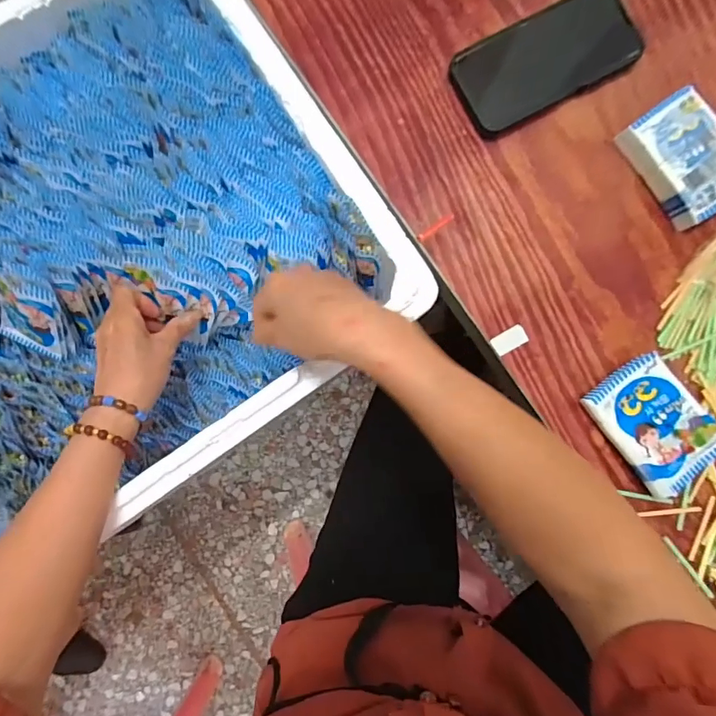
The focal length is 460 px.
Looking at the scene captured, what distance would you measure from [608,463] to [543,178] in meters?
0.262

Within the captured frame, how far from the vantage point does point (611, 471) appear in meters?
0.419

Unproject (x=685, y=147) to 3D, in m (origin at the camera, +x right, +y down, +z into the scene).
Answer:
(0.277, -0.176, 0.437)

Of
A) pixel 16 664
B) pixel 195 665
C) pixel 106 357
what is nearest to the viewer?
pixel 16 664

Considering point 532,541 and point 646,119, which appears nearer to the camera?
point 532,541

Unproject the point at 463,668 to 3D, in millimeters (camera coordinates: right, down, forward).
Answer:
(88, 262, 372)

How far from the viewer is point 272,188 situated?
1.416 ft

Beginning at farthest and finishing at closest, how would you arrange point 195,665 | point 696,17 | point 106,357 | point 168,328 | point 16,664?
1. point 195,665
2. point 696,17
3. point 168,328
4. point 106,357
5. point 16,664

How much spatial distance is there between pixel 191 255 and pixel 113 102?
0.508ft

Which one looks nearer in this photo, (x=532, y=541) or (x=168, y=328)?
(x=532, y=541)

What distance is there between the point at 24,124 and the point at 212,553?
81.9 centimetres

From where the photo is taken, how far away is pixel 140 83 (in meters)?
0.431

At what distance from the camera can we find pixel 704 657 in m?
0.210

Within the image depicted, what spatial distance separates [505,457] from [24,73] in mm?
523

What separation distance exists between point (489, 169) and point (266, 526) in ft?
2.647

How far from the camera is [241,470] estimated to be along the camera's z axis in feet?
3.202

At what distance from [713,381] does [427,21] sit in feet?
1.352

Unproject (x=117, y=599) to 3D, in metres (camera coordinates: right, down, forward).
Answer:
(-0.514, 0.517, 0.906)

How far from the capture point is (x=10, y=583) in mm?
272

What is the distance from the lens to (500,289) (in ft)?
1.416

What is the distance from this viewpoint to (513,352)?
0.423m

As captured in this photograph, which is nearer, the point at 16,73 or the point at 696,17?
the point at 16,73

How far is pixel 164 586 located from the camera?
0.918 m
